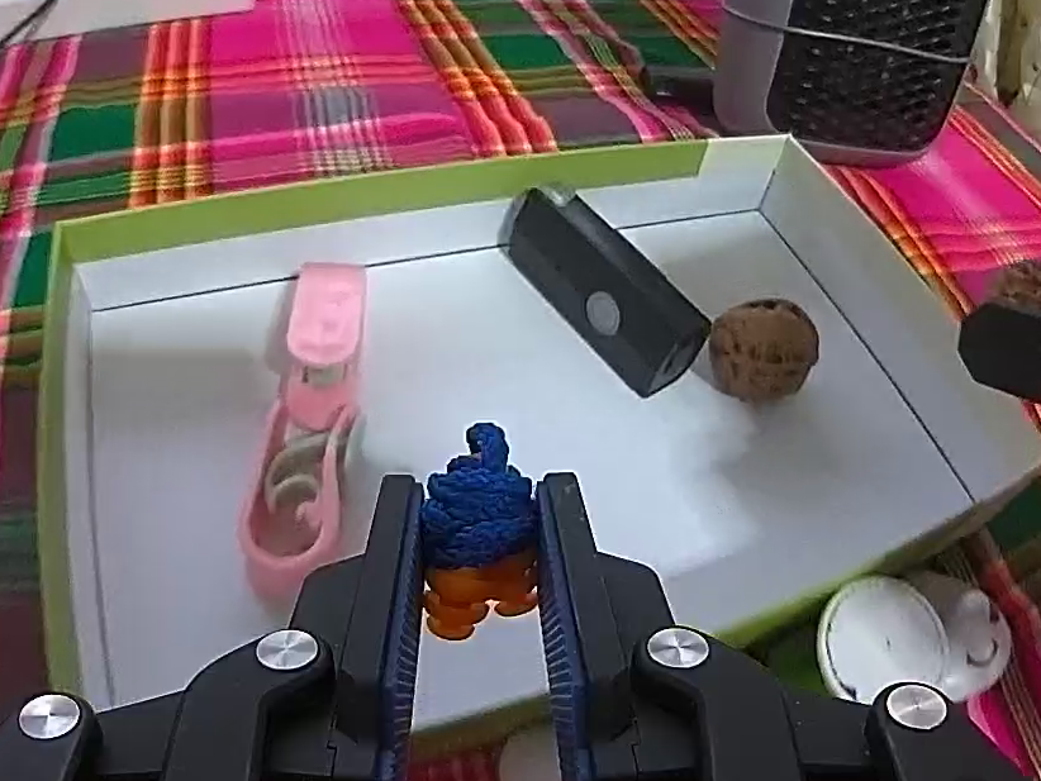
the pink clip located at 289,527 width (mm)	20
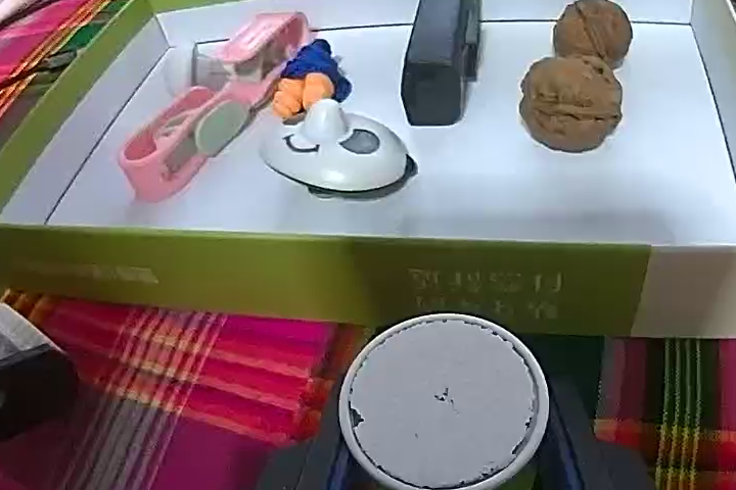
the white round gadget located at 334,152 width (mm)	38
